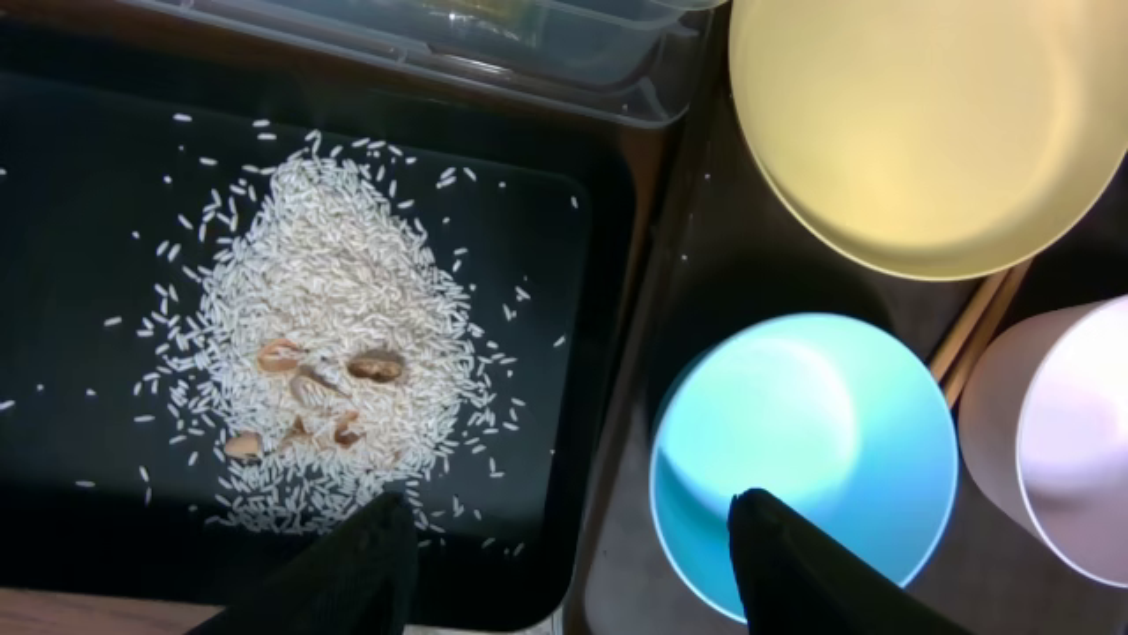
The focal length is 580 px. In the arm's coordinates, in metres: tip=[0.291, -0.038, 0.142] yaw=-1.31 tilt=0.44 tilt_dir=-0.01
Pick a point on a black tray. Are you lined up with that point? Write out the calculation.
Black tray: pixel (92, 94)
Spot straight below the gripper: (521, 385)
Gap right in the image: about -0.168 m
Gap up in the image: about 0.115 m
Image right, in the arm's axes = (cos(yaw), sin(yaw)) = (cos(-1.31), sin(-1.31)) = (0.258, -0.966)
Image up, in the arm's axes = (-sin(yaw), cos(yaw)) = (0.966, 0.258)
Move = gap right * image right + gap up * image up = -0.168 * (0.258, -0.966) + 0.115 * (0.966, 0.258) = (0.068, 0.192) m
New position = tip + move = (0.291, -0.038) + (0.068, 0.192) = (0.359, 0.154) m
Distance to move = sqrt(0.068^2 + 0.192^2) = 0.204 m
Lined up (within 0.02 m)? 0.204 >= 0.02, so no
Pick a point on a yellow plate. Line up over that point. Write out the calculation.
Yellow plate: pixel (935, 108)
Spot straight below the gripper: (521, 385)
Gap right in the image: about 0.183 m
Gap up in the image: about 0.124 m
Image right, in the arm's axes = (cos(yaw), sin(yaw)) = (cos(-1.31), sin(-1.31)) = (0.258, -0.966)
Image up, in the arm's axes = (-sin(yaw), cos(yaw)) = (0.966, 0.258)
Move = gap right * image right + gap up * image up = 0.183 * (0.258, -0.966) + 0.124 * (0.966, 0.258) = (0.167, -0.145) m
New position = tip + move = (0.291, -0.038) + (0.167, -0.145) = (0.458, -0.183) m
Distance to move = sqrt(0.167^2 + (-0.145)^2) = 0.221 m
Lined up to begin with (within 0.02 m)? 0.221 >= 0.02, so no
